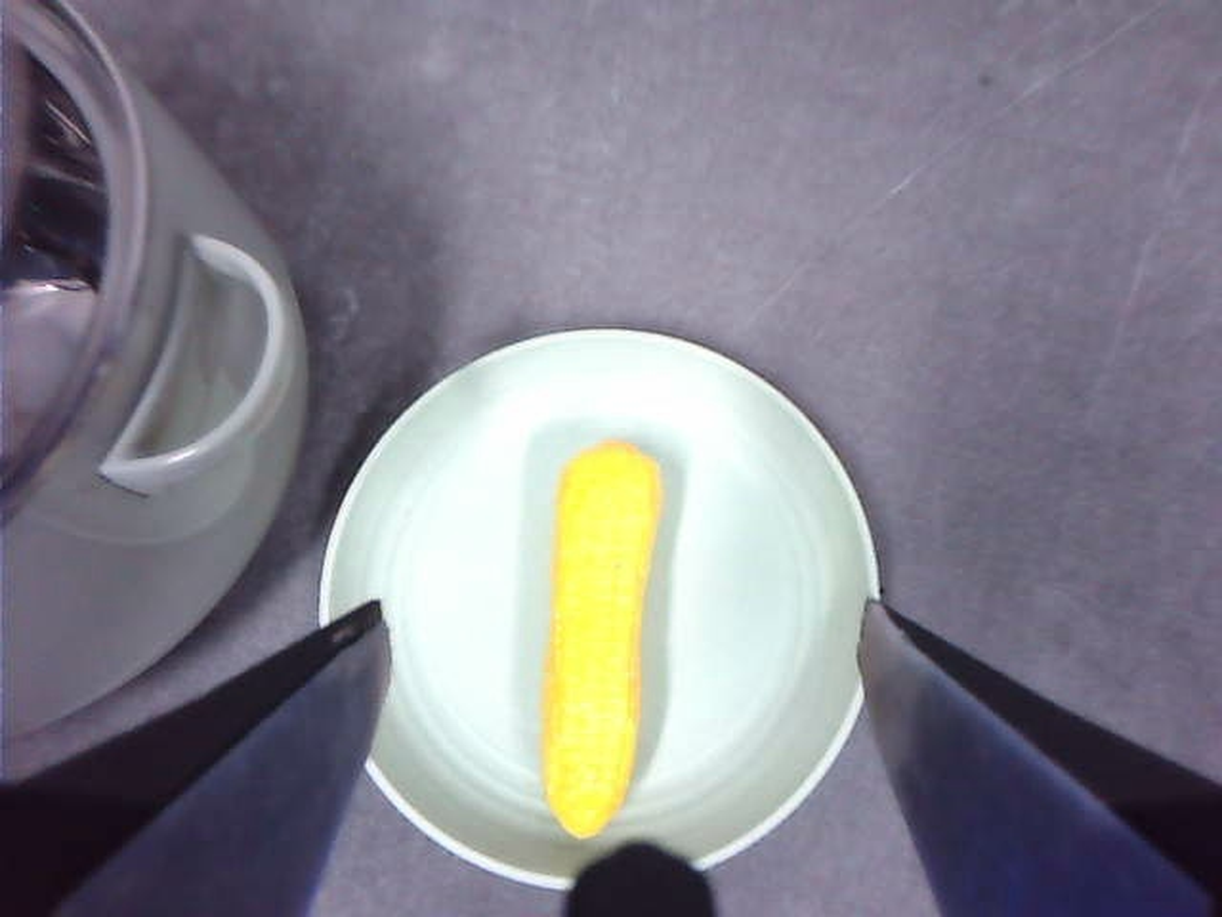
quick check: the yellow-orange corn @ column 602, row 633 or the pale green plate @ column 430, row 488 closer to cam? The yellow-orange corn, it seems.
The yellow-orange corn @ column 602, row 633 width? 3.1 cm or so.
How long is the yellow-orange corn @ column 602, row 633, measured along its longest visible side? It measures roughly 13.4 cm.
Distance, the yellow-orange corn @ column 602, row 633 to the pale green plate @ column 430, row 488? Straight line: 9.5 cm.
